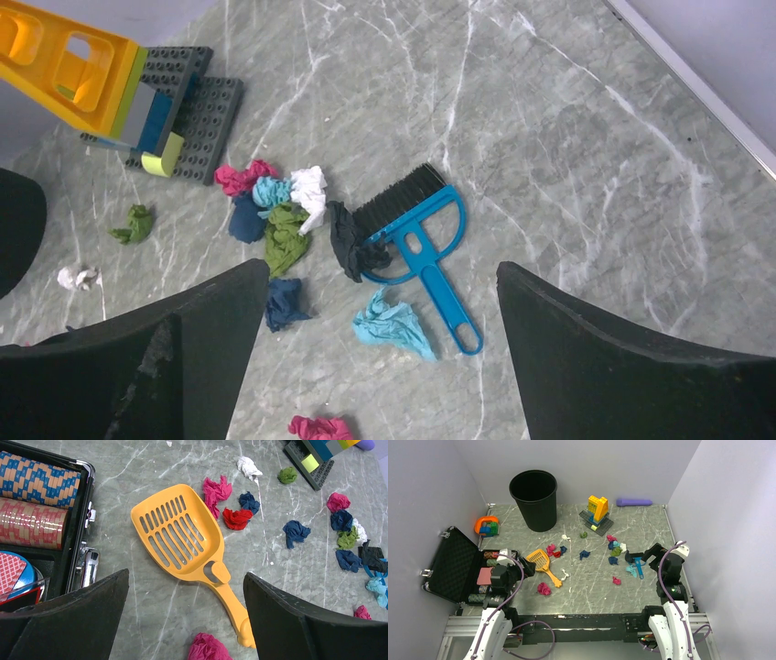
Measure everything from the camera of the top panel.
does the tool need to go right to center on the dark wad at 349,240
nope
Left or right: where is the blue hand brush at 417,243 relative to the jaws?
Should be right.
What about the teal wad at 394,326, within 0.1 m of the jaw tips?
nope
